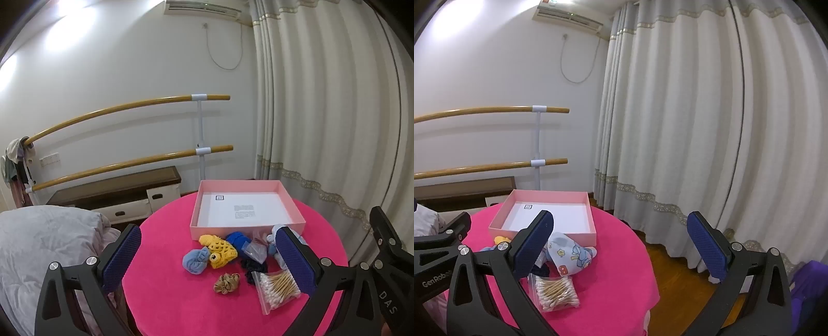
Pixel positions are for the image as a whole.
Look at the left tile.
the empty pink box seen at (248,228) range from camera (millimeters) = 346
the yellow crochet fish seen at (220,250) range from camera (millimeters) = 316
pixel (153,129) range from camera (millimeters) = 1430
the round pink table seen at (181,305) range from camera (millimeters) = 232
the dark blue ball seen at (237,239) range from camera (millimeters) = 333
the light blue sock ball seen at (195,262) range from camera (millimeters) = 294
